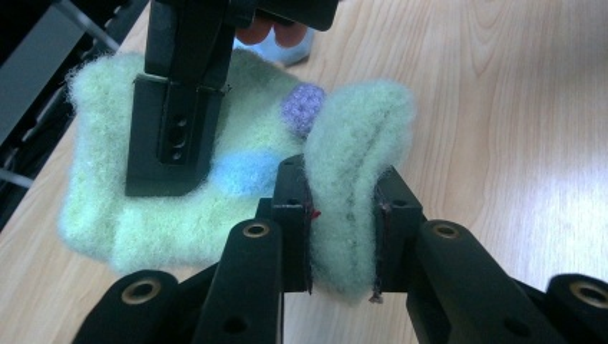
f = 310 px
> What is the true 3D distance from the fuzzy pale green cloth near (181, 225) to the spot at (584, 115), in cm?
23.5cm
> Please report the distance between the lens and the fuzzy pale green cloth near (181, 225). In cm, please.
10.5cm
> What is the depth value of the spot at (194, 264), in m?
0.102m
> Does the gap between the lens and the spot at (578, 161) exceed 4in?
Yes
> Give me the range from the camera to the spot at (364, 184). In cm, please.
8.5cm
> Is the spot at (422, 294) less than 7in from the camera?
Yes
